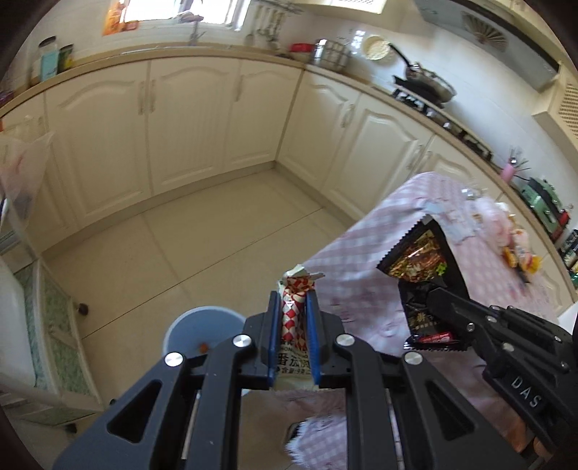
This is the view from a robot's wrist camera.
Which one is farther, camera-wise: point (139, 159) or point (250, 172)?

That would be point (250, 172).

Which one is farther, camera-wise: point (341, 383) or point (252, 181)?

That would be point (252, 181).

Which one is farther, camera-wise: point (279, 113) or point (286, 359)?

That would be point (279, 113).

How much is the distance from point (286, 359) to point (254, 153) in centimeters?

Estimated: 137.2 centimeters.

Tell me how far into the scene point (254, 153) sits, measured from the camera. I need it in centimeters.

Around 130.8 centimeters.

